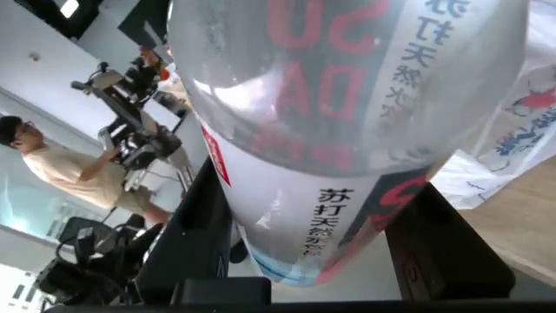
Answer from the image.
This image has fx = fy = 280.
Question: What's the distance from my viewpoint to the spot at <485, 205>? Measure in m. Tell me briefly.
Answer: Roughly 0.426 m from the viewpoint.

